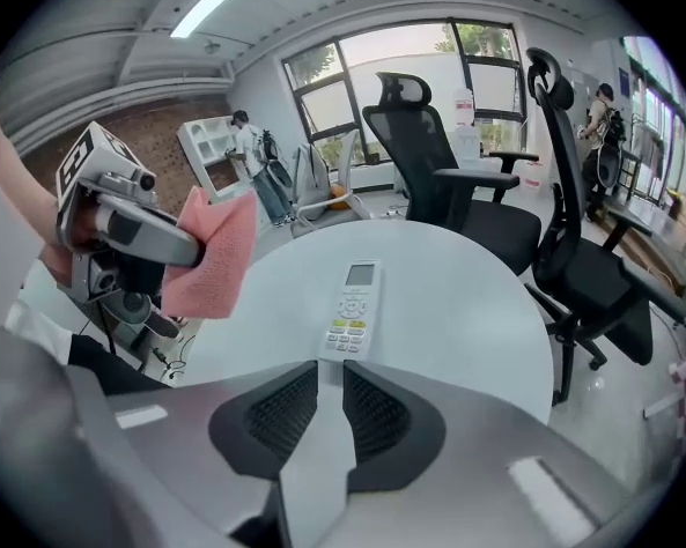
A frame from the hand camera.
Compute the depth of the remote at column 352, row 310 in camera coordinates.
0.20m from the camera.

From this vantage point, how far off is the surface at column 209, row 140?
It's 1.73m away.

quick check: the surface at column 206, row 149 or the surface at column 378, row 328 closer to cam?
Pretty sure it's the surface at column 378, row 328.

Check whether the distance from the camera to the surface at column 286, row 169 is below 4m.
Yes.

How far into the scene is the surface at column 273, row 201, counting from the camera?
Around 2.37m.

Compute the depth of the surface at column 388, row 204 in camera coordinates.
Roughly 2.18m from the viewpoint.

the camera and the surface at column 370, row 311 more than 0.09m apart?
Yes.

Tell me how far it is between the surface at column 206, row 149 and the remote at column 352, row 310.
Estimated: 3.01m.

